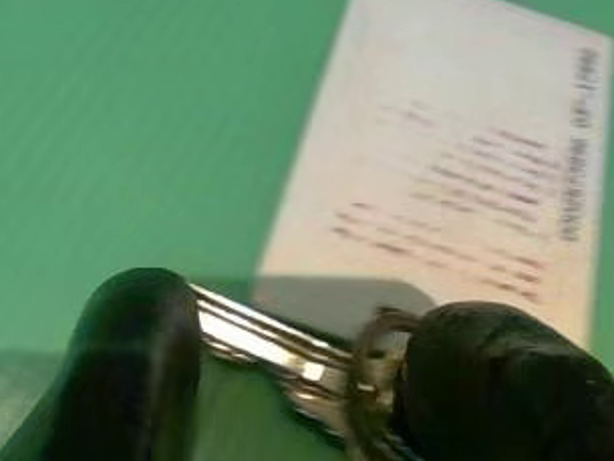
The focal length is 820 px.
Operator: Can you estimate how far the white tag at (462, 151) is from the spot at pixel (35, 210)?
Robot: 0.070 meters.
Operator: Report the depth value at the spot at pixel (178, 101).
Robot: 0.137 meters.
Operator: How far do you reckon the spot at pixel (200, 15) is from the keys at (333, 389)?
Robot: 0.075 meters.
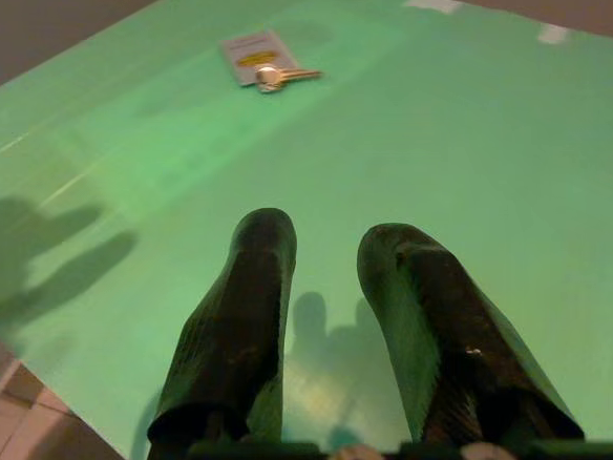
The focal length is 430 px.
Operator: Can you estimate how far the keys at (281, 75) is from the pale rectangular tag at (254, 55)?
Robot: 0.045 meters.
Operator: Report the depth value at the keys at (281, 75).
Robot: 0.335 meters.
Operator: How far do you reckon the spot at pixel (11, 341) is from the spot at pixel (370, 444)?
Robot: 0.180 meters.
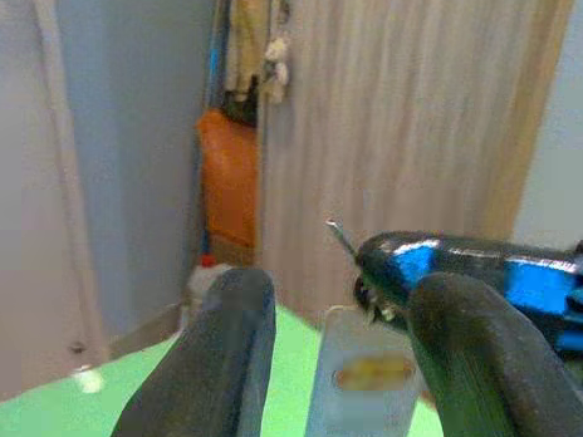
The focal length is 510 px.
Operator: Can you estimate how far the spot at pixel (5, 216) is from the small pale translucent block at (358, 382)?
Robot: 0.837 meters.
Operator: Report the depth value at the spot at pixel (461, 173).
Robot: 0.792 meters.
Operator: How far do you reckon the spot at pixel (471, 140) is from the spot at pixel (326, 28)?
Robot: 0.295 meters.
